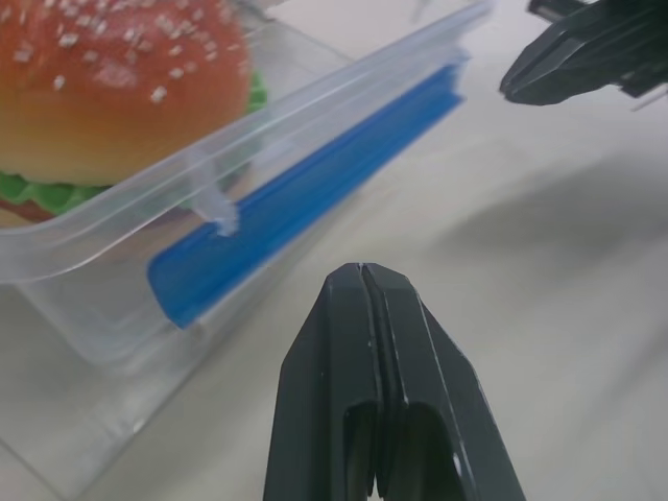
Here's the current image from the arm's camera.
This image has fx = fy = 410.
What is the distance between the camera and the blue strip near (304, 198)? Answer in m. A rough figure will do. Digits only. 0.14
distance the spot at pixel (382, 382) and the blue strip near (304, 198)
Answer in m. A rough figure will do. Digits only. 0.09
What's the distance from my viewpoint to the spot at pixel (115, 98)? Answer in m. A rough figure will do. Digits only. 0.11
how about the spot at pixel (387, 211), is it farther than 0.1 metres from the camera Yes.
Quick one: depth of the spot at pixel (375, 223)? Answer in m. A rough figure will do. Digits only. 0.20
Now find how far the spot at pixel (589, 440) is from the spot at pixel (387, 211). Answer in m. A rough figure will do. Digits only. 0.13
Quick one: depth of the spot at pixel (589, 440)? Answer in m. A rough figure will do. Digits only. 0.16
